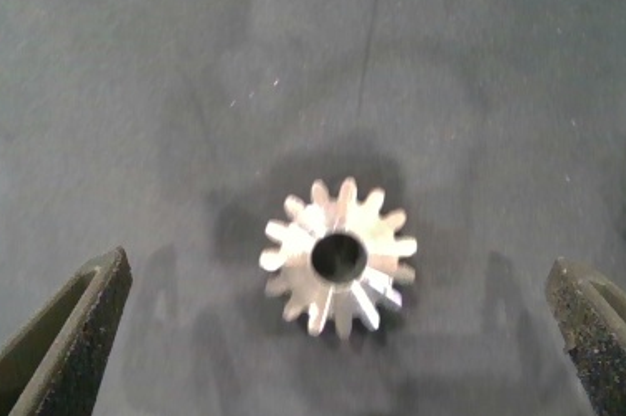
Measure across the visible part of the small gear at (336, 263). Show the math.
Actual size: about 3.8 cm
Edge pixels: (333, 320), (342, 182)
Size in the image = sqrt((342 - 333)^2 + (320 - 182)^2) = 138 px
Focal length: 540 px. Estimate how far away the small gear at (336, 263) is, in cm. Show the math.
Depth = focal length * actual size / size in the image = 540 * 3.8 / 138 = 14.9 cm
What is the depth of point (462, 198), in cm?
16.8
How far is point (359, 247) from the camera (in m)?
0.150
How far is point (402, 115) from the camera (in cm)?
16.3
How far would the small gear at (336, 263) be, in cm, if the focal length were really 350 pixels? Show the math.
Depth = focal length * actual size / size in the image = 350 * 3.8 / 138 = 9.6 cm
